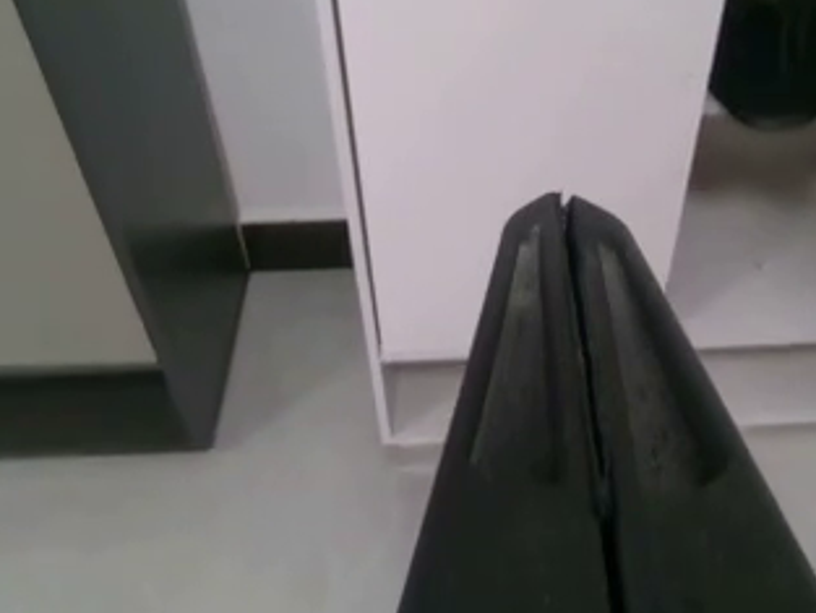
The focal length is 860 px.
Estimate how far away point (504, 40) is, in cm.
51.8
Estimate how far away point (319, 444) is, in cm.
79.2
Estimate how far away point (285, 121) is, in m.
0.84
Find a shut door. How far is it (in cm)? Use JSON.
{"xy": [525, 43], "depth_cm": 52.0}
